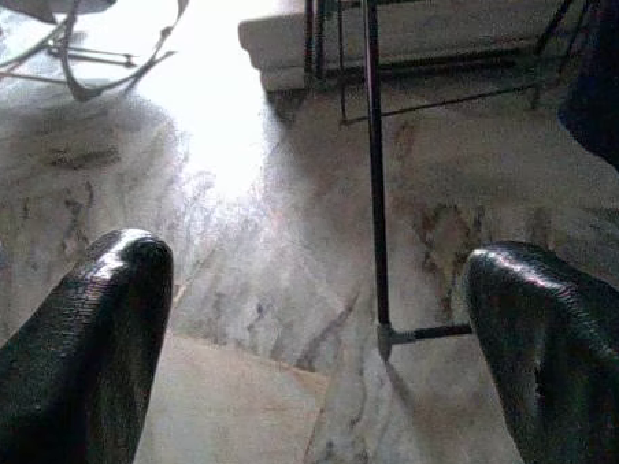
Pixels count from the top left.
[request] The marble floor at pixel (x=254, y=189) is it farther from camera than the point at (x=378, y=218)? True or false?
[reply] true
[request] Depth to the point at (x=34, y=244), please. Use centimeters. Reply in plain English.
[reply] The distance between the lens and the point at (x=34, y=244) is 106.8 centimeters.
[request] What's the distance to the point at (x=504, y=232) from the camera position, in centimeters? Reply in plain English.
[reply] Relative to the camera, the point at (x=504, y=232) sits at a depth of 104.4 centimeters.
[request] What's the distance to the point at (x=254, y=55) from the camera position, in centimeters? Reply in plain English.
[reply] The camera sees the point at (x=254, y=55) at a depth of 131.5 centimeters.
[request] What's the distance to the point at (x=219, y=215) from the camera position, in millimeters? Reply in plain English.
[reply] From the lens, the point at (x=219, y=215) is about 1102 millimeters away.
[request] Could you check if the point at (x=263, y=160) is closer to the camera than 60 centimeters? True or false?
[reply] false
